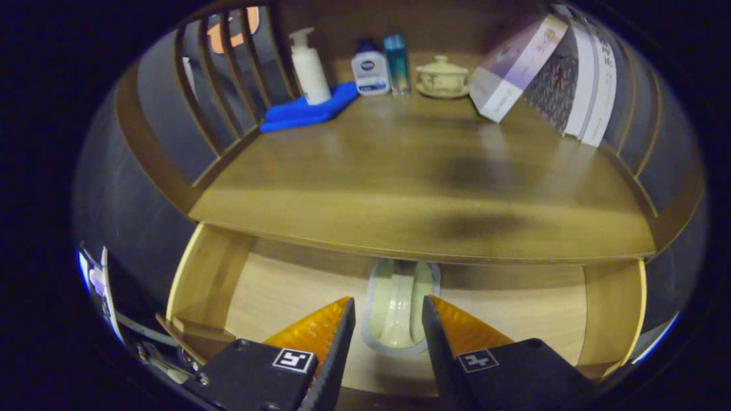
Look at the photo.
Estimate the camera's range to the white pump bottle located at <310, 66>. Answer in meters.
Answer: The white pump bottle located at <310, 66> sits about 0.266 meters away.
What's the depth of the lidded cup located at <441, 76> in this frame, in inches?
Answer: 9.4 inches from the camera.
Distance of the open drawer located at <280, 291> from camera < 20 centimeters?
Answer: nope
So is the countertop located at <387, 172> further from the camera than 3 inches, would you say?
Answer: yep
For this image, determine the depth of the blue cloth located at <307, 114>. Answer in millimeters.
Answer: 284 millimeters or so.
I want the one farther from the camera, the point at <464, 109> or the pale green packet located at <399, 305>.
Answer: The point at <464, 109> is the more distant one.
